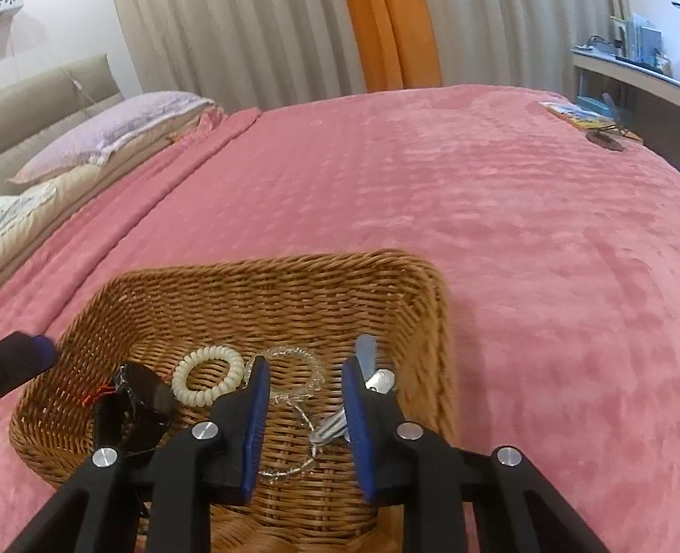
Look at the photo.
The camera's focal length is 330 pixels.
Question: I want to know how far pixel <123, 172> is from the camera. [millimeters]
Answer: 719 mm.

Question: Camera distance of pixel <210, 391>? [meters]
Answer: It's about 0.188 m away.

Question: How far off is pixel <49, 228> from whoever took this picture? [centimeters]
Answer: That's 49.6 cm.

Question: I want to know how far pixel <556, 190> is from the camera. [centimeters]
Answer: Approximately 35.3 cm.

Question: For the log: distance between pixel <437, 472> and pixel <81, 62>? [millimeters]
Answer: It's about 1874 mm.

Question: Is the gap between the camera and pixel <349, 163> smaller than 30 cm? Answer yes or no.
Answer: No.

